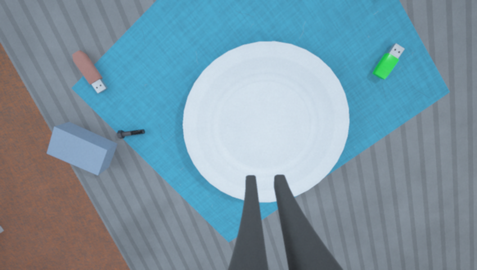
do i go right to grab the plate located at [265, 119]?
Yes.
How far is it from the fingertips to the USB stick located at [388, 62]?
20.6 cm.
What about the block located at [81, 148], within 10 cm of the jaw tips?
No.
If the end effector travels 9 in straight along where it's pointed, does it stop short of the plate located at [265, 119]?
No.
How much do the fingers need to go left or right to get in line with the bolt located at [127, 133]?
Left by 15.0 cm.
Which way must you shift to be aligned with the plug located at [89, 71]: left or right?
Left.
